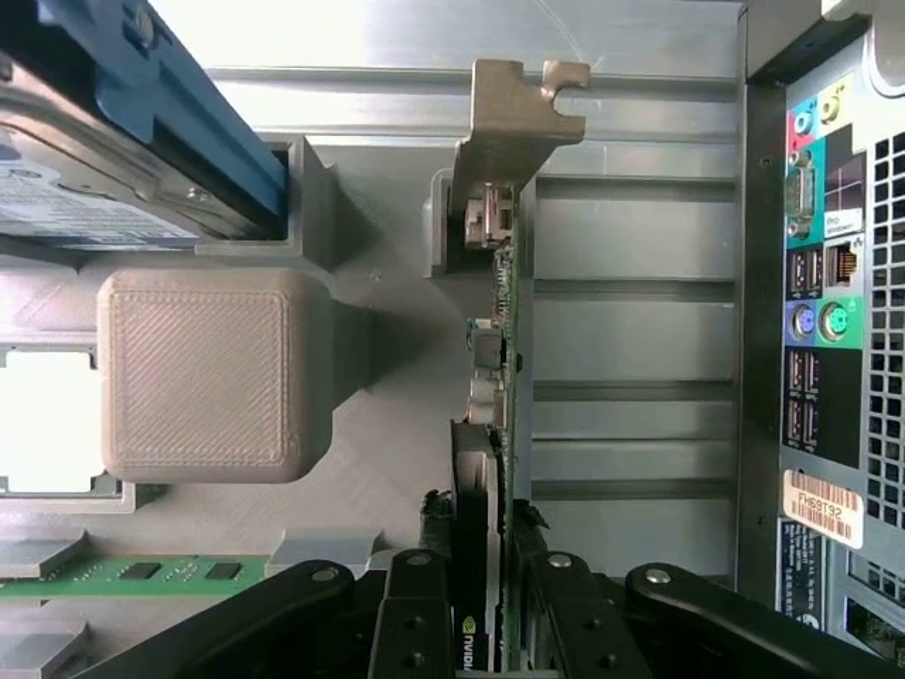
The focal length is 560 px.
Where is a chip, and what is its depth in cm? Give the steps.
Location: (44, 419)
Endpoints: (52, 352), (52, 492)
Size in the image = 492 − 352 = 140 px
Real size ≈ 5.0 cm
Distance from the camera = focal length × real size / size in the image = 560 × 5.0 / 140 = 20.0 cm
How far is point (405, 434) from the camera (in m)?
0.215
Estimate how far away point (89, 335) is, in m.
0.204
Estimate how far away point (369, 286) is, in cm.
21.3
